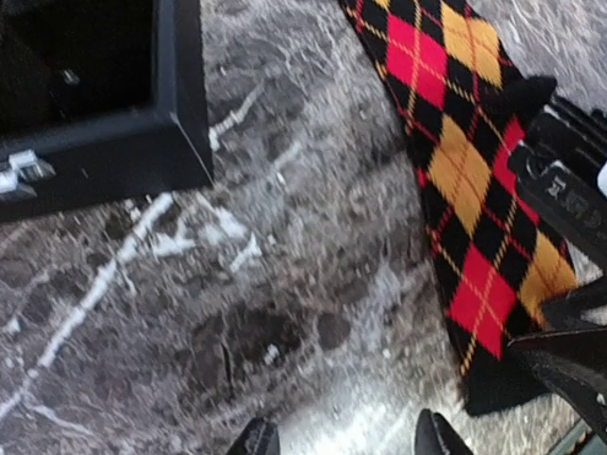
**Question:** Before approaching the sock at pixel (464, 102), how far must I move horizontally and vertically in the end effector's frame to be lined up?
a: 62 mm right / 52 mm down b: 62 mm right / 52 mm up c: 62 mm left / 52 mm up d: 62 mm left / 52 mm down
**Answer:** b

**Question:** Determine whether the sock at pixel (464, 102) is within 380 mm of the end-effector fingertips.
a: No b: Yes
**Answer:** b

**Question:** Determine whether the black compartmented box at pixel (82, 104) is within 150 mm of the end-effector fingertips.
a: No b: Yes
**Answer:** a

